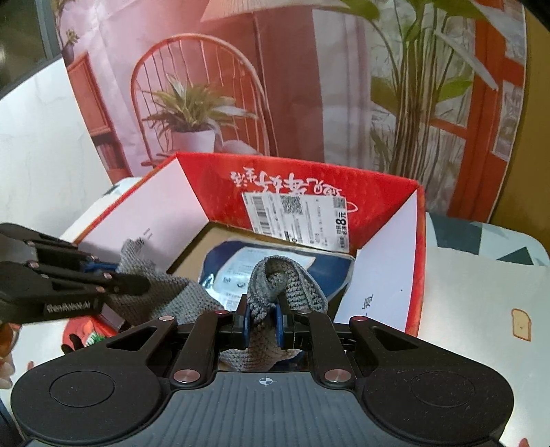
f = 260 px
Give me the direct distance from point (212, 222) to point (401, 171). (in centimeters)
36.9

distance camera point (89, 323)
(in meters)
0.292

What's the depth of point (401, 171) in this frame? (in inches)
17.3

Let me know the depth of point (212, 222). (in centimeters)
37.9

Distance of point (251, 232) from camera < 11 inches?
nope

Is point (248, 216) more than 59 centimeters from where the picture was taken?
nope

